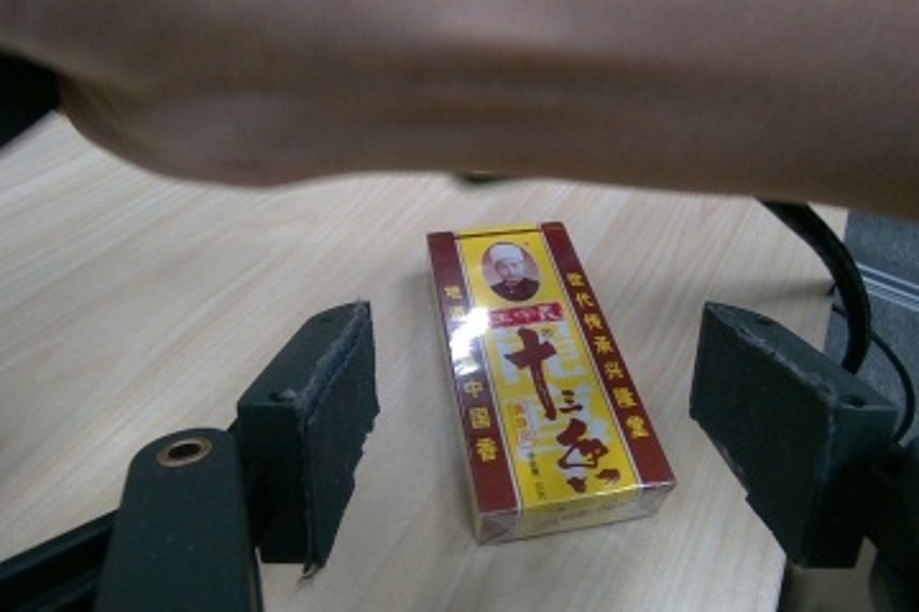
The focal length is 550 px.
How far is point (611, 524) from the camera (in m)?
0.17
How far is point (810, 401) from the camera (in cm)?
7.2
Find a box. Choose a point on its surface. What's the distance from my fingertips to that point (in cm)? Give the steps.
Where the fingertips would meet: at (538, 337), depth ≈ 11.2 cm
Box: at (567, 462), depth ≈ 16.1 cm
Ahead = object depth - fingertip depth = 16.1 - 11.2 = 4.9 cm
Right of the fingertips ≈ 1.4 cm
Down from the fingertips ≈ 3.9 cm
Total distance = √(ahead² + right² + down²) = √(4.9² + 1.4² + 3.9²) = 6.4 cm
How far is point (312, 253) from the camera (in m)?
0.25
